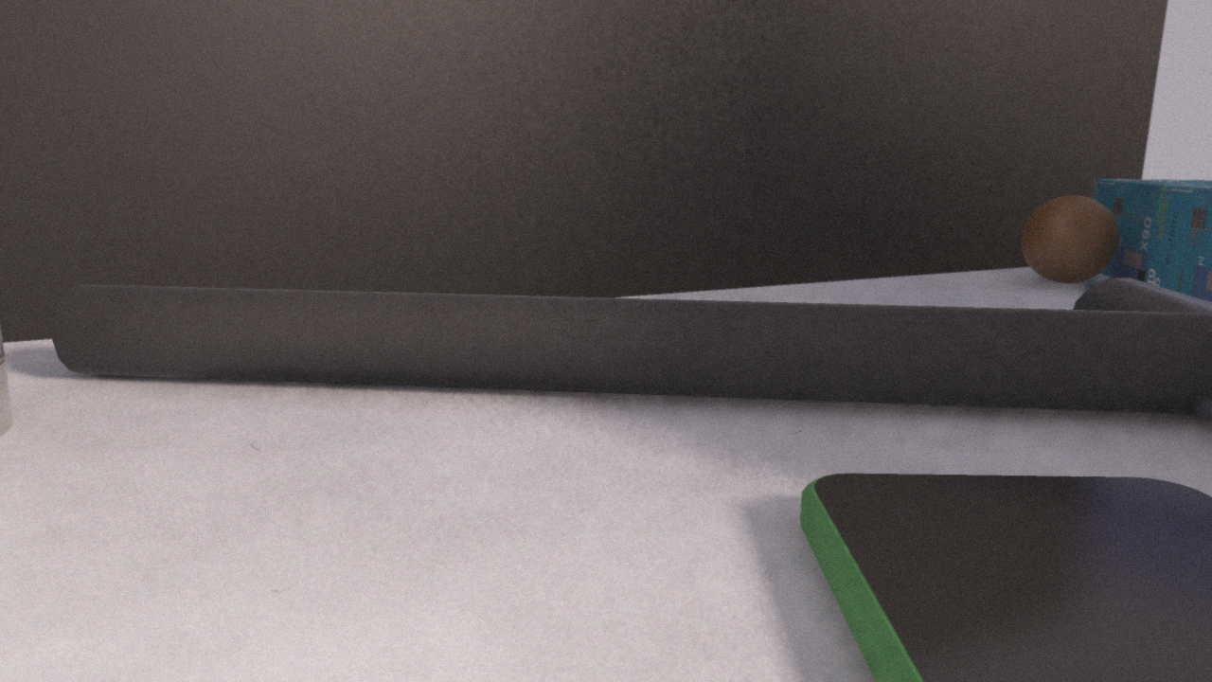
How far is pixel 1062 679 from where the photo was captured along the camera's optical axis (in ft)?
0.304

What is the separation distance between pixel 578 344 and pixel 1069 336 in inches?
4.63

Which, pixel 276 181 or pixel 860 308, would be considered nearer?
pixel 860 308

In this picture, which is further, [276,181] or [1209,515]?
[276,181]

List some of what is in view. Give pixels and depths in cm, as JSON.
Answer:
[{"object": "ball", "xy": [1070, 239], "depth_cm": 40.3}]

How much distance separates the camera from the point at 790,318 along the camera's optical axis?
21.1 centimetres

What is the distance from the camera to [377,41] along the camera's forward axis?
403 mm

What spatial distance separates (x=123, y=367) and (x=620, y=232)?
29.3 centimetres

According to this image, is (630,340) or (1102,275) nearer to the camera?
(630,340)

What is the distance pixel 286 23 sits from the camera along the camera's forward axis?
38.5 cm

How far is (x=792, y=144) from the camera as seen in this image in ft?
1.694

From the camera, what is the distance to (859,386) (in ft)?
0.687

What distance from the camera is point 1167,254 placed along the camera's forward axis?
38.7 cm

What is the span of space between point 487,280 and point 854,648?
1.176ft

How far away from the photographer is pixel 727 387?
21.4 centimetres

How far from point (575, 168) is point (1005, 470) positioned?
32.3 cm

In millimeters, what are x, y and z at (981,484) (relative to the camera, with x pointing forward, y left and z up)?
(147, -64, -25)

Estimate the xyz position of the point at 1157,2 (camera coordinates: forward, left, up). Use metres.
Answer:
(0.630, -0.406, 0.249)
